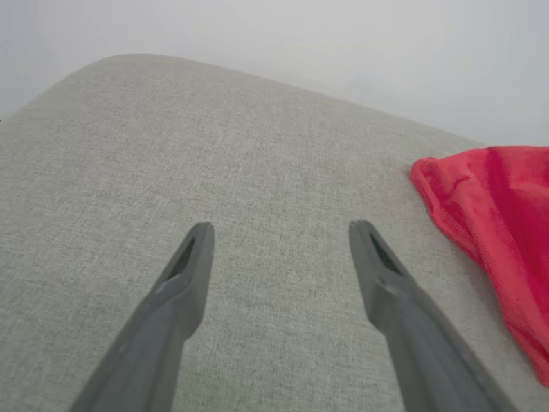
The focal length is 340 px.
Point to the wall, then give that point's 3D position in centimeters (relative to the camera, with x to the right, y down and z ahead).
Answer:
(327, 10), at (7.5, -27.9, 46.3)

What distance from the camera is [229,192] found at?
9.57 inches

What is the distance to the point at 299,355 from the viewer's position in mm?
176

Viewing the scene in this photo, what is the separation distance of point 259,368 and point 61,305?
4.01 inches

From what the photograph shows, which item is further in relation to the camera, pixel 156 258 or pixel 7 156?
pixel 7 156

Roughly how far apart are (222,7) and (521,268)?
1.593 feet

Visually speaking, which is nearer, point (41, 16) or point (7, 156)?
point (7, 156)

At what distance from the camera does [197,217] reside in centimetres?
22.2

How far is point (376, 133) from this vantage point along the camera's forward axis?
0.338 meters

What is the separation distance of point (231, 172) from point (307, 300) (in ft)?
0.369

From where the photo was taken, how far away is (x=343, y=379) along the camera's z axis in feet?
0.566

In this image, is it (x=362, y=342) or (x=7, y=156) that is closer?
(x=362, y=342)

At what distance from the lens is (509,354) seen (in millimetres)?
191

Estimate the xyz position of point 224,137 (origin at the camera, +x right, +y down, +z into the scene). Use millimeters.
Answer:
(-43, -59, 293)

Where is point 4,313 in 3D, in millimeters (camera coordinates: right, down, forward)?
(-128, 51, 165)

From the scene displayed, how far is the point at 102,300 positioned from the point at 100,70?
28.3cm

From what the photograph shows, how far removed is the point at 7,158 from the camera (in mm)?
239

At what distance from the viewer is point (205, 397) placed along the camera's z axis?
160mm
